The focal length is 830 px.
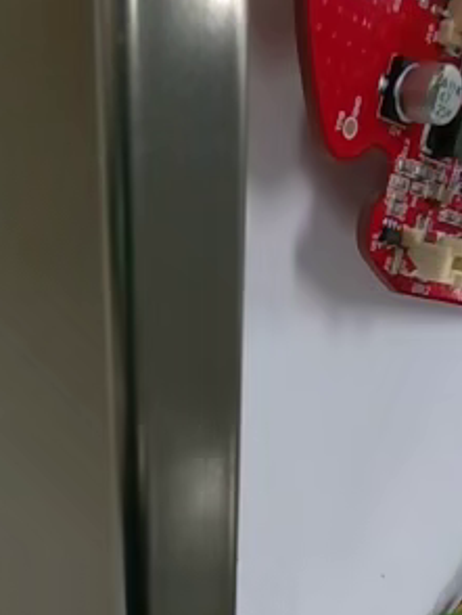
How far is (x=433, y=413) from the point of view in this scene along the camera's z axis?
0.168 metres

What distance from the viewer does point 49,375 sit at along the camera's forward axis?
0.117 m

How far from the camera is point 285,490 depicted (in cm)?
14.9

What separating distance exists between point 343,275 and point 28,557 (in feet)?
0.230

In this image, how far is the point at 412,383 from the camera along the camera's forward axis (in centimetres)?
16.2

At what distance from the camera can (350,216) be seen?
142 millimetres

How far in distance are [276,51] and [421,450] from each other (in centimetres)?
8.5

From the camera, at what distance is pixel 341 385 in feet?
0.495

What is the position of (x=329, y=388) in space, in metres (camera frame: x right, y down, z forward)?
(0.018, 0.015, 0.149)

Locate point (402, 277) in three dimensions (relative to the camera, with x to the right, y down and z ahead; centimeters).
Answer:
(2.8, -0.5, 14.1)

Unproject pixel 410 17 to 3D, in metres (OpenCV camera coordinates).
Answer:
(0.026, -0.041, 0.127)

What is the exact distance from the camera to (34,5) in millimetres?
107

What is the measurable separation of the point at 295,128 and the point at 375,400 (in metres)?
0.054

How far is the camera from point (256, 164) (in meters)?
0.129

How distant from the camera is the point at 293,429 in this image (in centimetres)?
14.7
